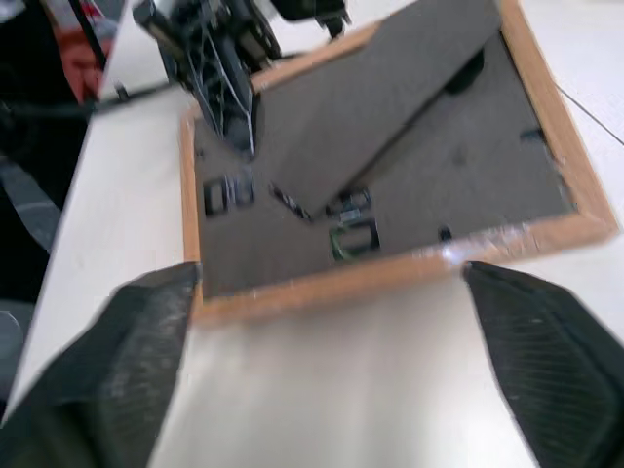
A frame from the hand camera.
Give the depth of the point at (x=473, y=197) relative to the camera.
137 mm

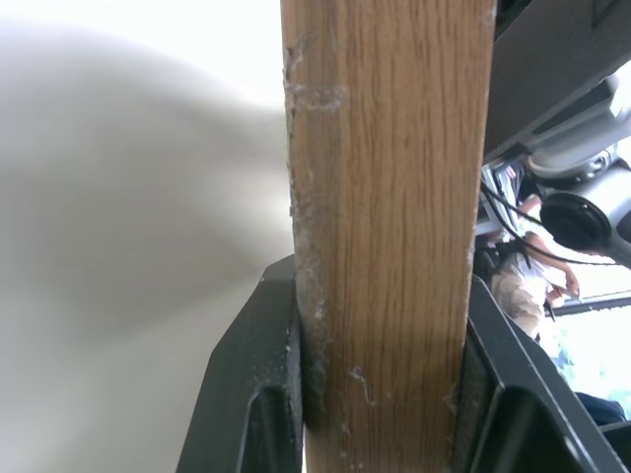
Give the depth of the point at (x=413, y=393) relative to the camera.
63 mm

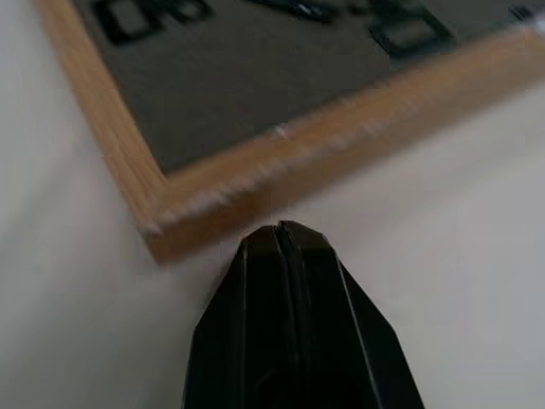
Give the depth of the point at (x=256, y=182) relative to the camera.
85 mm

